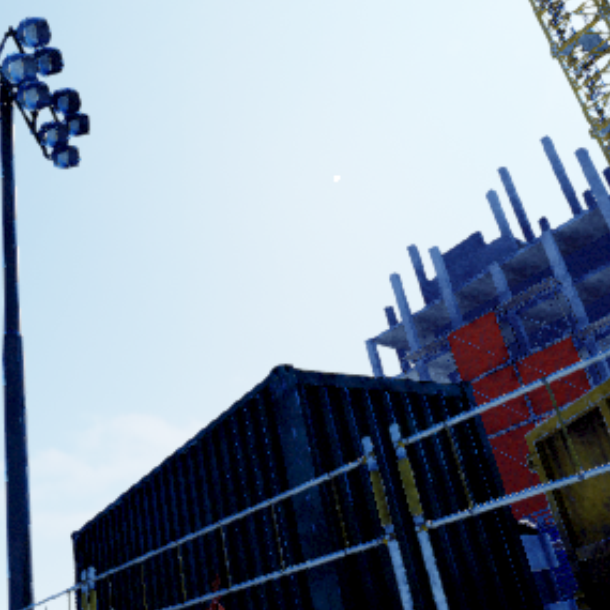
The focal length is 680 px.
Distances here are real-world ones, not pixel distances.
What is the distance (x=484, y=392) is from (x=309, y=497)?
43099 millimetres

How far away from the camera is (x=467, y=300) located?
179 ft

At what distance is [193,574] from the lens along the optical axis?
6.84 meters

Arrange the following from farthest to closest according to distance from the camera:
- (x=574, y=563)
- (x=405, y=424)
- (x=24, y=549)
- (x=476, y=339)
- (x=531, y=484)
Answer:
(x=476, y=339) → (x=531, y=484) → (x=24, y=549) → (x=405, y=424) → (x=574, y=563)

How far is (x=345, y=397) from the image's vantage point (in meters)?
6.41

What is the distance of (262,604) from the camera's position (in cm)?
586

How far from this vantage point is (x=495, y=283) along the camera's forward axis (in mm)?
50332

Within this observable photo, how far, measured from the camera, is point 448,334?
163ft

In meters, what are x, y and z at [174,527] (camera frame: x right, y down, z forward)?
(-1.49, 2.55, 7.41)

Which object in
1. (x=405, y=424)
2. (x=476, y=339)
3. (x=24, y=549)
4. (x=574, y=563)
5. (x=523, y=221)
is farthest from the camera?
(x=523, y=221)

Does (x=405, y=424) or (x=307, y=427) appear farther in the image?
(x=405, y=424)

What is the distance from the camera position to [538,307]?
48.4m

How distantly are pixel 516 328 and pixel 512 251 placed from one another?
849 centimetres

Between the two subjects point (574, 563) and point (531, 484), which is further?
point (531, 484)

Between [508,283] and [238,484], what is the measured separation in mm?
49619

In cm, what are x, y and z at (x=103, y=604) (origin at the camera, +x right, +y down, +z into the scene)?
(-275, 412, 873)

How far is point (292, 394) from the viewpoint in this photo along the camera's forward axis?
5957 mm

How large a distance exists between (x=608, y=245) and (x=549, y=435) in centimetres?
4769

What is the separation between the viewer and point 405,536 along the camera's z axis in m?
6.01

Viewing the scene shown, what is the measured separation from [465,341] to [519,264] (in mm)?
7159

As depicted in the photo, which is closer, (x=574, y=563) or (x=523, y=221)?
(x=574, y=563)

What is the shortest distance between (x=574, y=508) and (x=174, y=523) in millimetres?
4123

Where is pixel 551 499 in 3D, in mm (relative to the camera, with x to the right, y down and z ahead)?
(2002, 1649, 5790)
